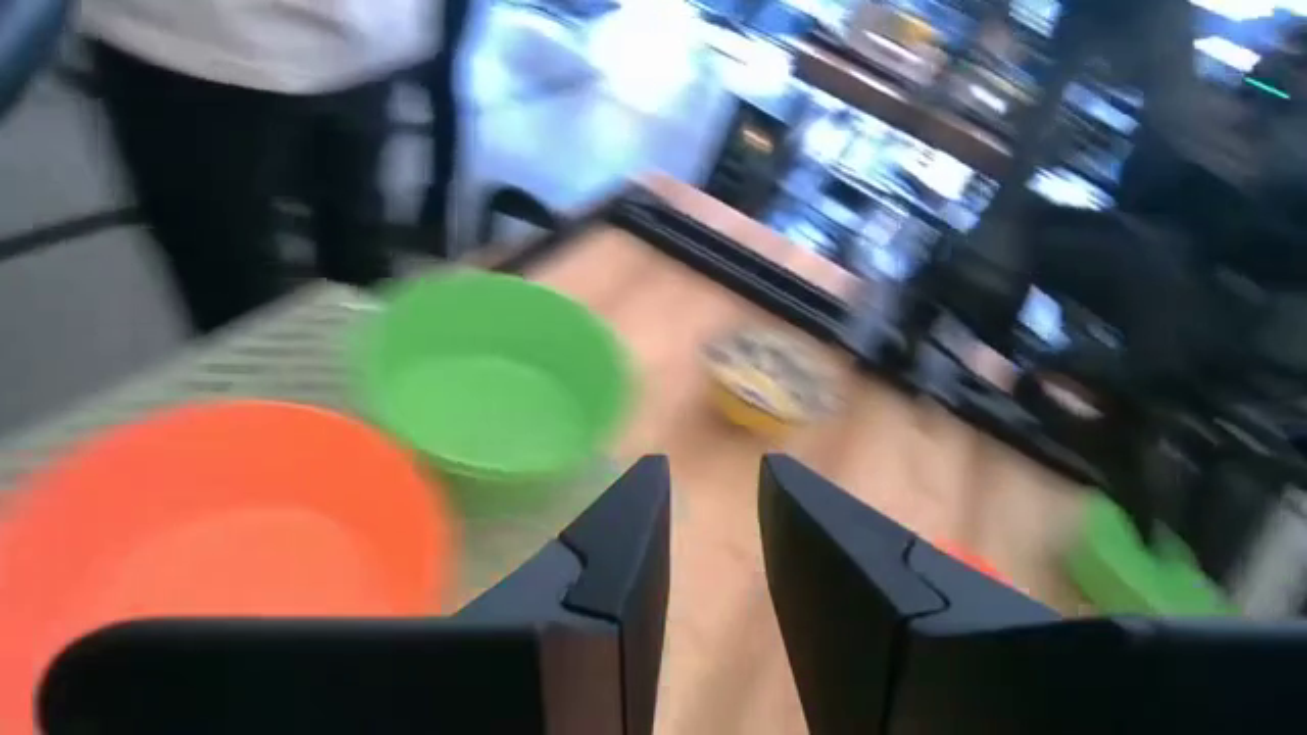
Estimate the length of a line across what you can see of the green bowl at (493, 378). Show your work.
Actual size: about 11.8 cm
Opposite edges: (388, 296), (599, 454)
Size in pixels = sqrt((599 - 388)^2 + (454 - 296)^2) = 264 px
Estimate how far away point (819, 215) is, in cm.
259.6
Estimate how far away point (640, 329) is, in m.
0.646
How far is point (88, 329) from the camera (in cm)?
132.8
